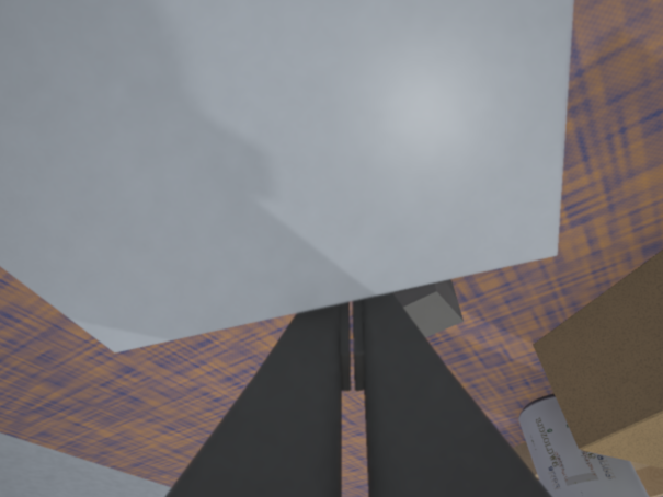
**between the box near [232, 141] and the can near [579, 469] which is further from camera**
the can

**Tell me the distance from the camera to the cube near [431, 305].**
18.0 cm

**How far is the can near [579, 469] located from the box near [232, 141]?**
32.0 cm

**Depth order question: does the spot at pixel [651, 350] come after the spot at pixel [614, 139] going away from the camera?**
yes

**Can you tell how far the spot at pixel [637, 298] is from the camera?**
19.2 cm

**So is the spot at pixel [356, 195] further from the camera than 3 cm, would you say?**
yes

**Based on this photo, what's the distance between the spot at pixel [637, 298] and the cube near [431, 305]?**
11.9 cm

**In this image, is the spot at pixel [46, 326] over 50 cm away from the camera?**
no

